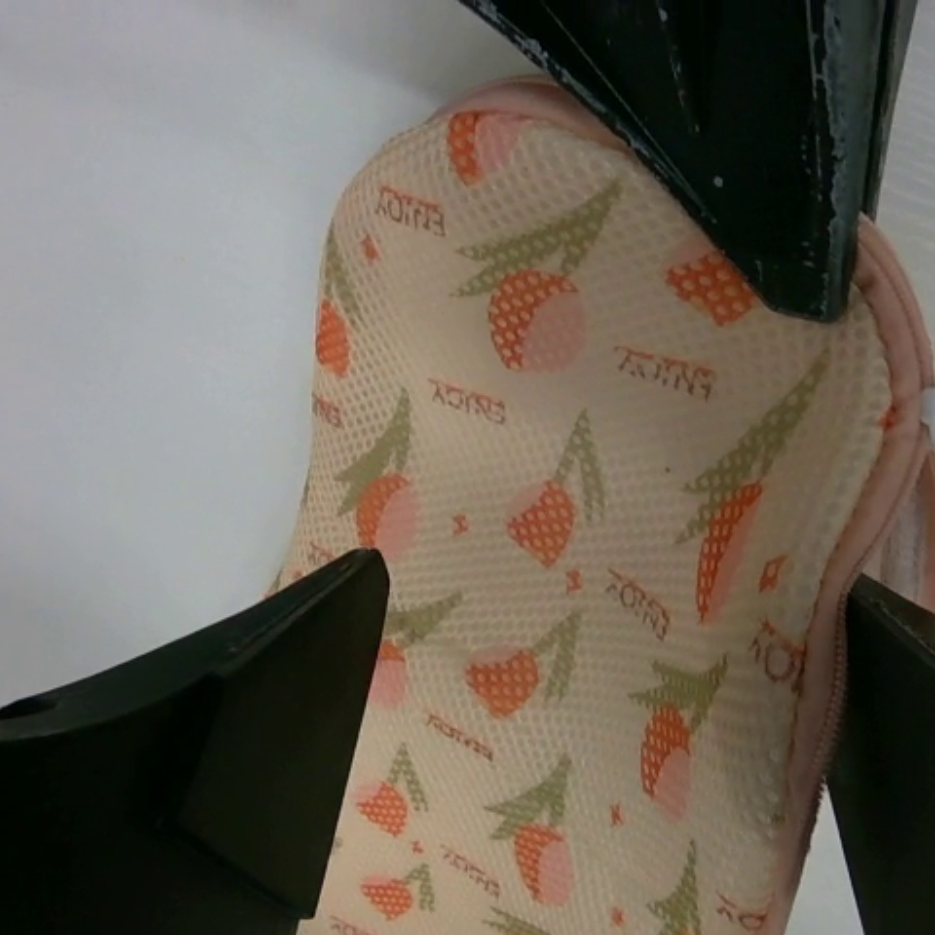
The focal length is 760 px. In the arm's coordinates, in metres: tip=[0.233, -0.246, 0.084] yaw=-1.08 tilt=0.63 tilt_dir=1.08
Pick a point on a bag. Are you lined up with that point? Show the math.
Bag: pixel (622, 478)
Where the gripper would land, going straight down: (610, 536)
Error right in the picture ~ 0.003 m
Error up in the picture ~ 0.013 m
Picture right, in the arm's axes = (cos(yaw), sin(yaw)) = (cos(-1.08), sin(-1.08)) = (0.471, -0.882)
Picture up, in the arm's axes = (-sin(yaw), cos(yaw)) = (0.882, 0.471)
Move = error right * picture right + error up * picture up = 0.003 * (0.471, -0.882) + 0.013 * (0.882, 0.471) = (0.013, 0.003) m
Goal = tip + move = (0.233, -0.246) + (0.013, 0.003) = (0.246, -0.243) m
Distance to move = sqrt(0.013**2 + 0.003**2) = 0.013 m
Lined up (within 0.02 m)? 0.013 < 0.02, so yes
